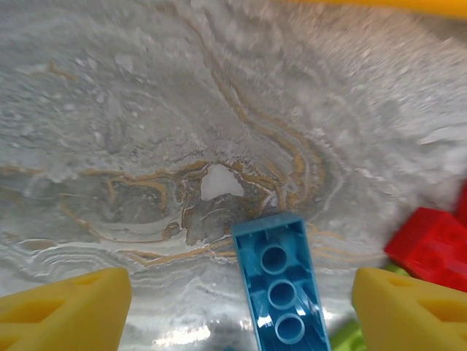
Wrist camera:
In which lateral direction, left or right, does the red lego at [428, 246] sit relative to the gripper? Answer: right
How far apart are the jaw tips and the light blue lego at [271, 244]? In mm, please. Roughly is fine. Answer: 36
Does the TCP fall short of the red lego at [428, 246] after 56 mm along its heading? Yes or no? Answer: No
